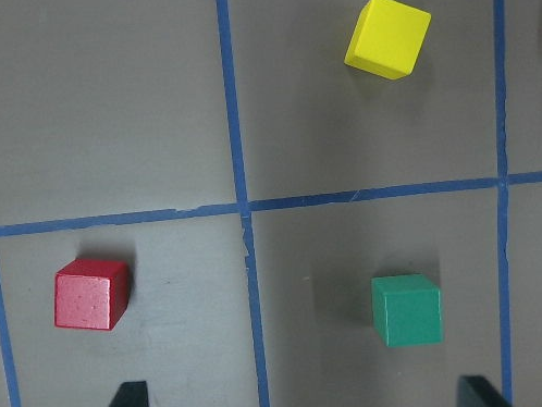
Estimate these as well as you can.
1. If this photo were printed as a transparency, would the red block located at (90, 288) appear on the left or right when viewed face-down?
right
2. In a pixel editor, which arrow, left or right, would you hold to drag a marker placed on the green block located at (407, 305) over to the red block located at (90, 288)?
left
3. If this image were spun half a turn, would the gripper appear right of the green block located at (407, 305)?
yes
